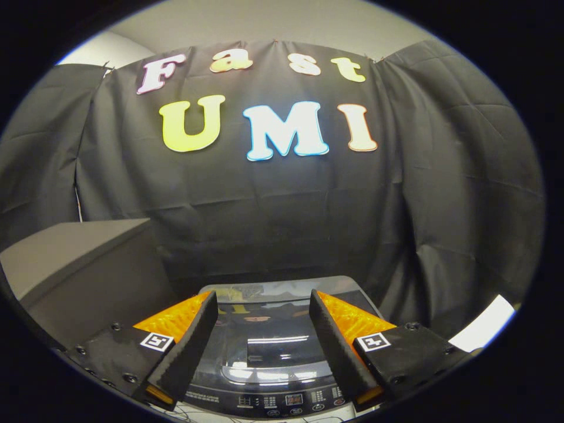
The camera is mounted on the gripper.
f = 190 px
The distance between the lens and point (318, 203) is 83.6 centimetres.
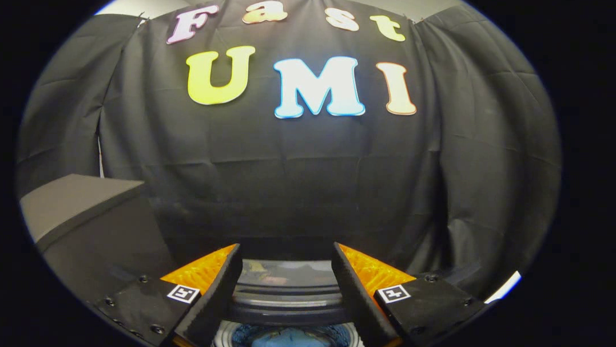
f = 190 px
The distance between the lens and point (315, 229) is 79.0 centimetres.
